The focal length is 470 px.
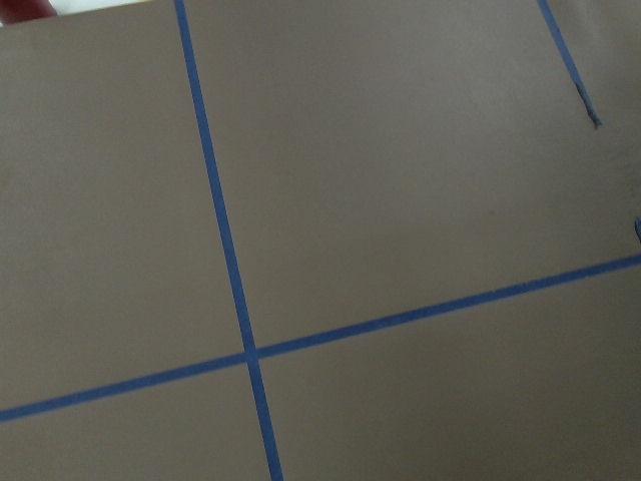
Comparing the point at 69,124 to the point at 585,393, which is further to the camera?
the point at 69,124

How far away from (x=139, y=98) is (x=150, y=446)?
1.088 ft

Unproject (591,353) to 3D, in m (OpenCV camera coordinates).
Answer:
(0.253, 0.103, 0.435)

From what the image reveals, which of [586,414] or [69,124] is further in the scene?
[69,124]

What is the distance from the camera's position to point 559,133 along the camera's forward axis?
488 mm

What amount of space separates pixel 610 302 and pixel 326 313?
275 millimetres

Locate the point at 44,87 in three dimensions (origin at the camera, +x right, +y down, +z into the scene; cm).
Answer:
(-28.0, -15.8, 47.1)

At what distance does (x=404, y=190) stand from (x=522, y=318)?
0.541 ft

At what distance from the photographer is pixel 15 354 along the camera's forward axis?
0.409m

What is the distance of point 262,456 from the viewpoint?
40.0 centimetres

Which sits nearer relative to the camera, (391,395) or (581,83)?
(391,395)

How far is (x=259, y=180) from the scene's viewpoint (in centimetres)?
45.9

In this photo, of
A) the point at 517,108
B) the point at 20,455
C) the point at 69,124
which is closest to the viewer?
the point at 20,455

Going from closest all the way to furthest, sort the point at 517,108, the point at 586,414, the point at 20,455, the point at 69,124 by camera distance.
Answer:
the point at 20,455, the point at 586,414, the point at 69,124, the point at 517,108

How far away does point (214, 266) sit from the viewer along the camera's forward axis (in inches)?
17.20

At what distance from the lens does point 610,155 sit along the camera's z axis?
485mm

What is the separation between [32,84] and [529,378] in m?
0.563

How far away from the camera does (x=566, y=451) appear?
41.3cm

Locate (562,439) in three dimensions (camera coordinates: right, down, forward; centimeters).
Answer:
(21.6, 17.6, 41.6)

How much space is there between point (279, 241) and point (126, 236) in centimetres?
14.4

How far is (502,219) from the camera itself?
1.516 feet

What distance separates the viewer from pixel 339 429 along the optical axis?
1.341 ft

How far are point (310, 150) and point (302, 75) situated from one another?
86 millimetres
